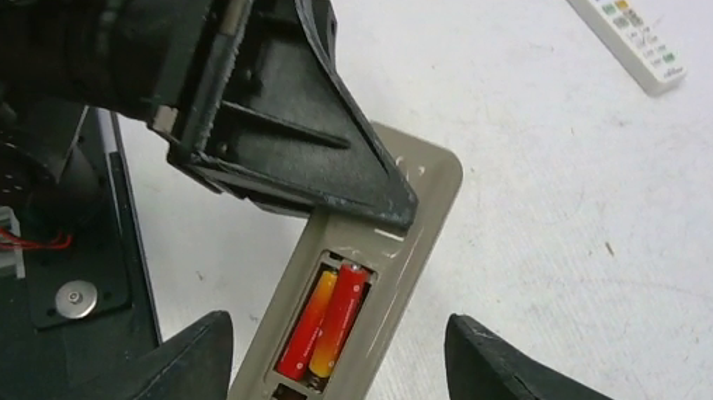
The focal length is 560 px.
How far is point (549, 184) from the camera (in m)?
0.45
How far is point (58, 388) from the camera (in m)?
0.38
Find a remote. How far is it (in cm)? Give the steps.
Position in the image: (649, 59)
Opposite edges: (605, 44), (638, 14)
Span in pixels = √((638 − 605)² + (44 − 14)²) = 45 px
True span ≈ 4.0 cm
Distance = focal length × true span ÷ span in pixels = 560 × 4.0 ÷ 45 = 49.8 cm
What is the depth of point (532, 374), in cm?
10.0
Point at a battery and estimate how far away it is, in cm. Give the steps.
Position in the image: (292, 364)
Opposite edges: (287, 377), (334, 272)
Span in pixels = √((334 − 287)² + (377 − 272)²) = 115 px
True span ≈ 4.3 cm
Distance = focal length × true span ÷ span in pixels = 560 × 4.3 ÷ 115 = 20.9 cm
